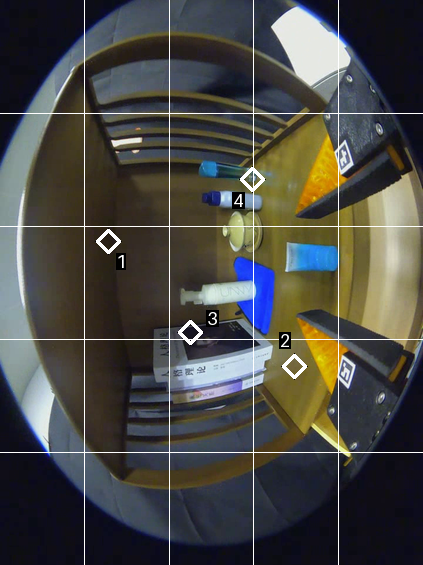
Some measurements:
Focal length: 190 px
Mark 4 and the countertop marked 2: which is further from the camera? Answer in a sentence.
Comparing mark 4 with the countertop marked 2, the object at greater depth is mark 4.

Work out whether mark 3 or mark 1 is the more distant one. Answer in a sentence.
Of the two, mark 3 and mark 1, the farther is mark 3.

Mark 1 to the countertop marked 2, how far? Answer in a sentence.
The vector from mark 1 to the countertop marked 2 has a length of 49.4 centimeters.

